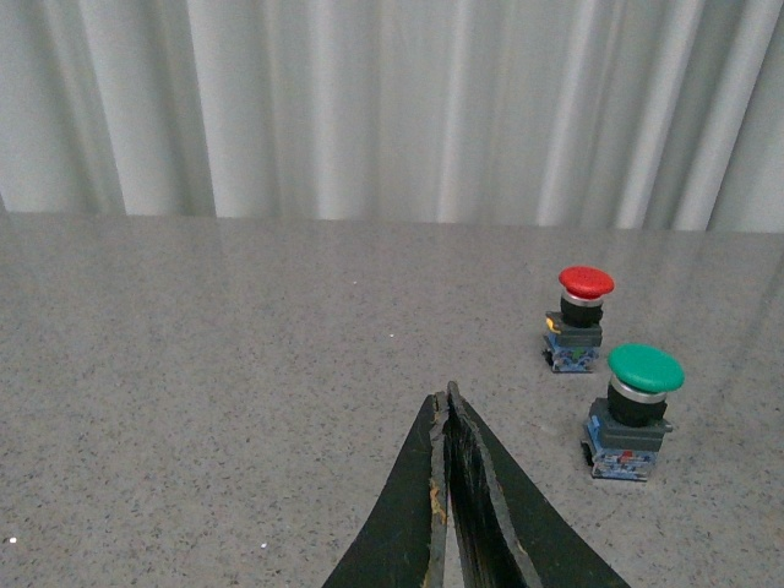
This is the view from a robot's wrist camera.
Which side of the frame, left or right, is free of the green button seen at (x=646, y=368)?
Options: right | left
left
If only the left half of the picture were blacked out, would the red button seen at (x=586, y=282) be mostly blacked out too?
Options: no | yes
no
